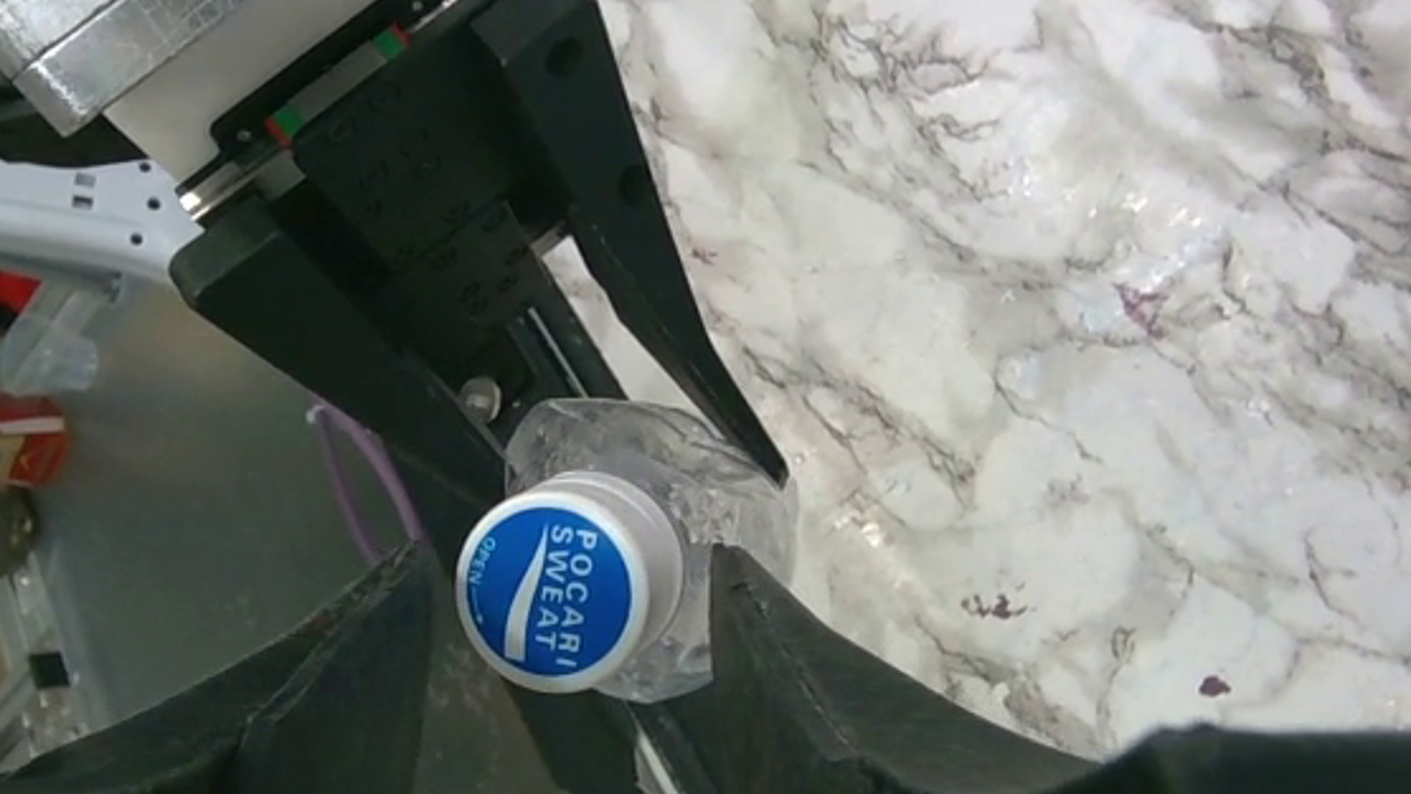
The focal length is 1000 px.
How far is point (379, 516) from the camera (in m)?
0.612
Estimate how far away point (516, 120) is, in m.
0.196
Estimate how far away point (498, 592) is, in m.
0.140
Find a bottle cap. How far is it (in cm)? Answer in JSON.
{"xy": [574, 566], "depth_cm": 13.9}
